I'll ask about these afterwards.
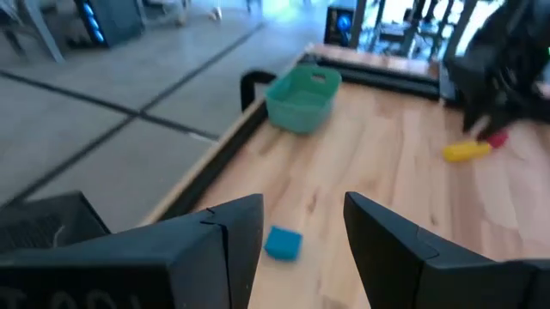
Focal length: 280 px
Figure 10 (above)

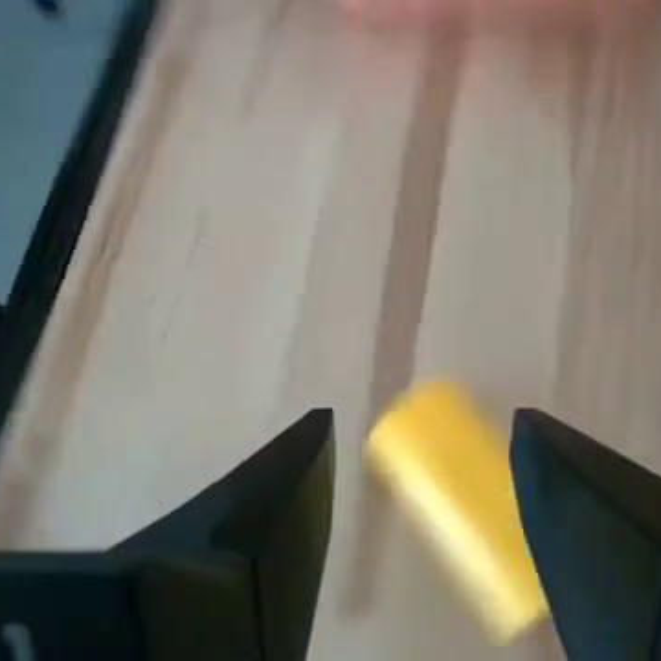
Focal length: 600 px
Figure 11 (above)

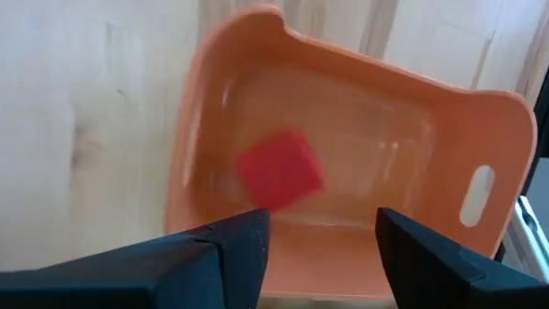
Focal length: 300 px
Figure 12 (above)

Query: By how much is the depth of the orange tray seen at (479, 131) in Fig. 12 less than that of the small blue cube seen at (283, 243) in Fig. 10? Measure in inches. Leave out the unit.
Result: 6.2
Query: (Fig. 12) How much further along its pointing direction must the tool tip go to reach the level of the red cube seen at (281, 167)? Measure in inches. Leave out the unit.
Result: 2.4
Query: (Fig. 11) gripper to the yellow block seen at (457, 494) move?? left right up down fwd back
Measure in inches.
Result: right by 0.5, down by 1.4 and forward by 1.2
